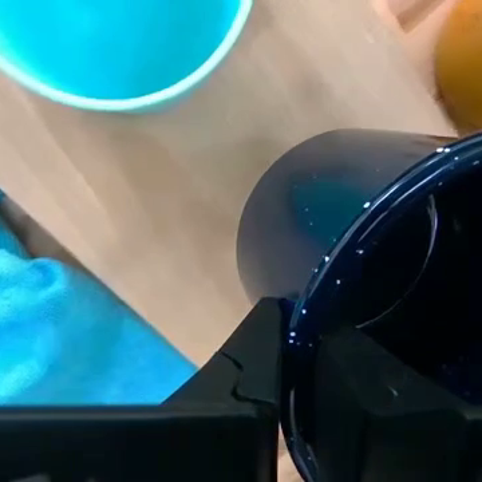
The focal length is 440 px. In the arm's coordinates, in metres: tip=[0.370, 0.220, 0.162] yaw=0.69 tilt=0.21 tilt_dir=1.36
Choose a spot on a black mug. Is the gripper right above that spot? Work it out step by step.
Black mug: pixel (469, 295)
Going straight down, the gripper lands at: (238, 228)
Gap right in the picture ≈ 0.070 m
Gap up in the picture ≈ -0.008 m
Picture right, in the arm's axes = (cos(yaw), sin(yaw)) = (cos(0.69), sin(0.69)) = (0.771, 0.637)
Picture up, in the arm's axes = (-sin(yaw), cos(yaw)) = (-0.637, 0.771)
Move = gap right × picture right + gap up × picture up = 0.070 × (0.771, 0.637) + (-0.008) × (-0.637, 0.771) = (0.059, 0.038) m
Target = tip + move = (0.370, 0.220) + (0.059, 0.038) = (0.429, 0.258) m
Distance to move = √(0.059² + 0.038²) = 0.070 m
Lined up (within 0.02 m)? 0.070 ≥ 0.02, so no
